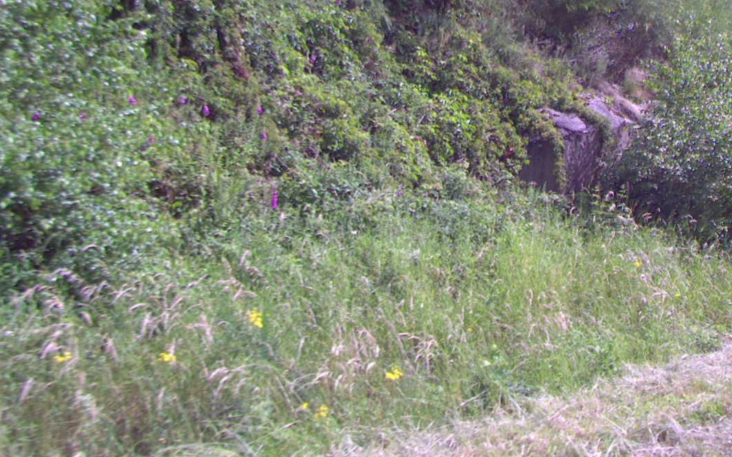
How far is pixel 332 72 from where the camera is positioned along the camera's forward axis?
913 centimetres

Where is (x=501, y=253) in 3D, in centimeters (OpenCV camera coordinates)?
(148, 26, 730)

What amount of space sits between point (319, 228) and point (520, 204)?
10.9 ft

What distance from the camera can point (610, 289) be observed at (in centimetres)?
728

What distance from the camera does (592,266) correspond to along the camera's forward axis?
24.9 ft

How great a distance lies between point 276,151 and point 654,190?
6312mm

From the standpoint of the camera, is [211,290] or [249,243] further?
[249,243]

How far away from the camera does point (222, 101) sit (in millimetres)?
7641

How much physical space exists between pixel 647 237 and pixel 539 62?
3542 mm

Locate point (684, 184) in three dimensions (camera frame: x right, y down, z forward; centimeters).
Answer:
(500, -65, 1010)

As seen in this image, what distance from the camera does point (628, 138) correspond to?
36.4 ft

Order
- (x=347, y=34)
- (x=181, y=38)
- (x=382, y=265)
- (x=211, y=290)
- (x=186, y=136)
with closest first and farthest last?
1. (x=211, y=290)
2. (x=382, y=265)
3. (x=186, y=136)
4. (x=181, y=38)
5. (x=347, y=34)

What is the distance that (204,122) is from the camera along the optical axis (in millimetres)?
6345

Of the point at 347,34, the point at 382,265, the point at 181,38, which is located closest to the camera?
the point at 382,265

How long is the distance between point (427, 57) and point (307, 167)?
308cm

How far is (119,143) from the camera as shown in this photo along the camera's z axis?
5.55m

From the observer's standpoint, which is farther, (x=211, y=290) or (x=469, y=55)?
(x=469, y=55)

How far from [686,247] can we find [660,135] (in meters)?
1.97

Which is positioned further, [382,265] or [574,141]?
[574,141]

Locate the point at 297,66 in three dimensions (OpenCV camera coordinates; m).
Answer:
(-0.84, -1.95, 8.69)

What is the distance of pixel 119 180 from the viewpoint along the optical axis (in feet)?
18.7

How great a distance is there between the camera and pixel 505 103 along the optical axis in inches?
400

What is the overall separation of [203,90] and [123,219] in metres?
2.56
